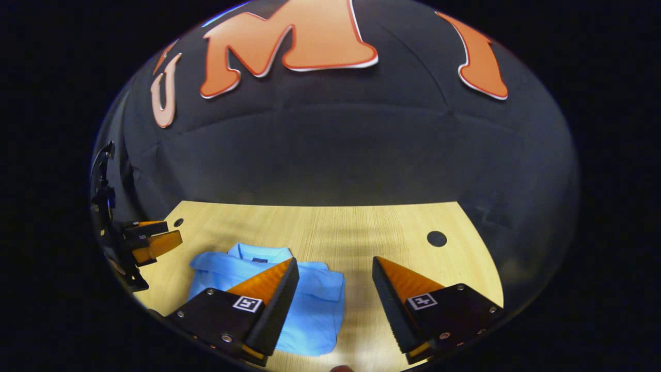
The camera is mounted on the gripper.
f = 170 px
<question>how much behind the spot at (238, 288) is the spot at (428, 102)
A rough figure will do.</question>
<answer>by 14 cm</answer>
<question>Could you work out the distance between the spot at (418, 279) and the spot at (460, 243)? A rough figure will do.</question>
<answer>About 31 cm apart.</answer>
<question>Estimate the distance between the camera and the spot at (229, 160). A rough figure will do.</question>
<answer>I'd estimate 36 cm.</answer>
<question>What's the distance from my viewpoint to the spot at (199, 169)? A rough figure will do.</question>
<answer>About 39 cm.</answer>
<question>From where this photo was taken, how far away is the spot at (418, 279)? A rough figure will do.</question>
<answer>It's roughly 9 cm from the lens.</answer>
